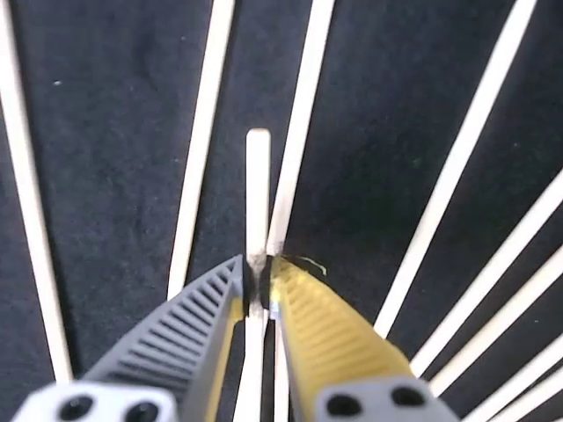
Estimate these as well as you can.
Q: How much distance separates the camera from point column 387, row 361? Tell me briefly.
A: Around 0.086 m.
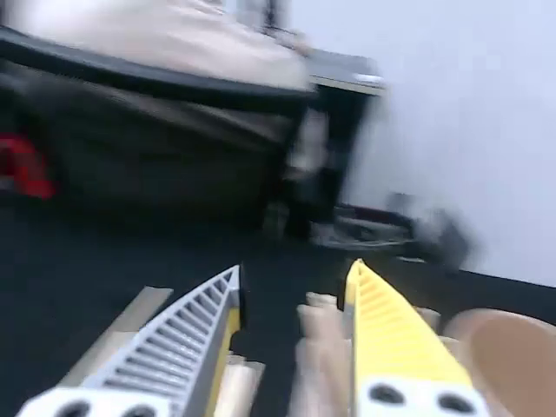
Q: How much distance separates the camera from point column 497, row 270? Tell me briefly.
A: Around 1.233 m.
